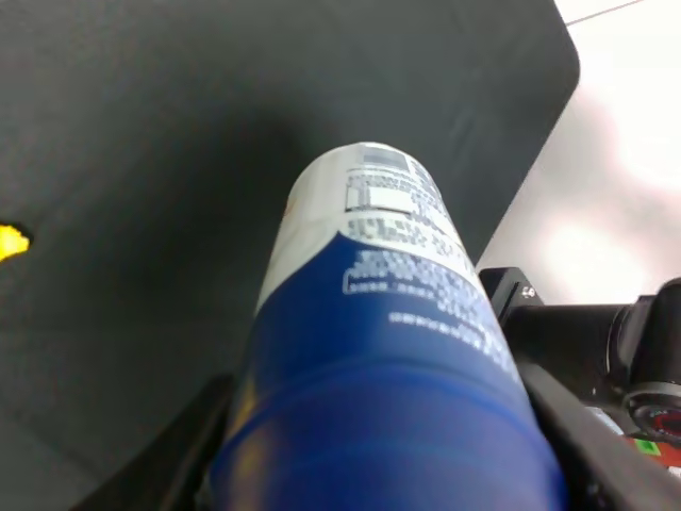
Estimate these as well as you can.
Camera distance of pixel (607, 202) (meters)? 0.70 m
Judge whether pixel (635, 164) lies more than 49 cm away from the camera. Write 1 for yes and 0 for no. 1
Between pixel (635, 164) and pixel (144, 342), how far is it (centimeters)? 58 cm
